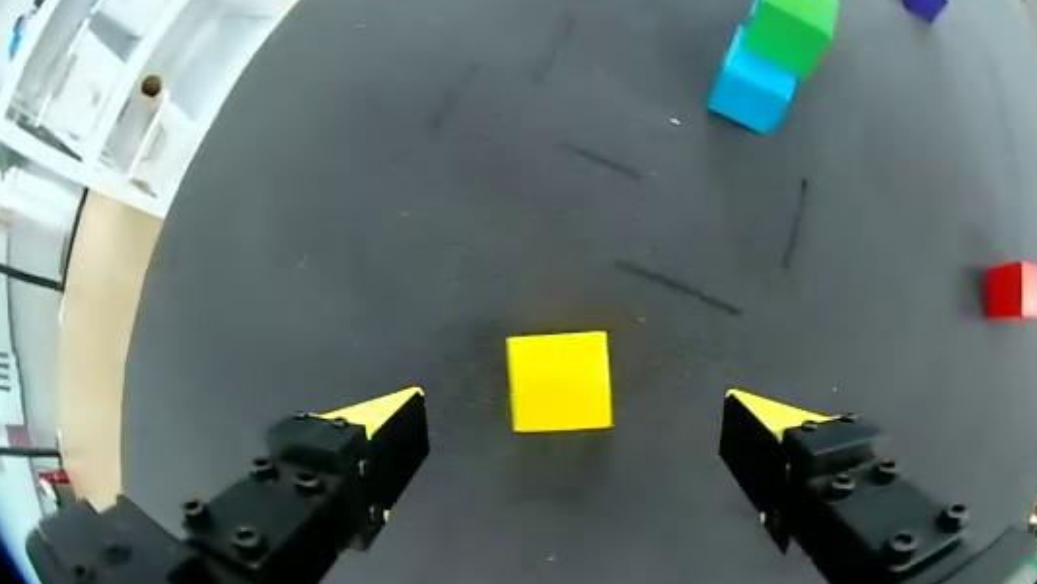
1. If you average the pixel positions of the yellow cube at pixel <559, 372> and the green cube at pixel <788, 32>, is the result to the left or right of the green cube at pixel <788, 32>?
left
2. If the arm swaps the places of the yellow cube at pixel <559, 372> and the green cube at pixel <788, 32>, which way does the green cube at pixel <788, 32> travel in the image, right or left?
left
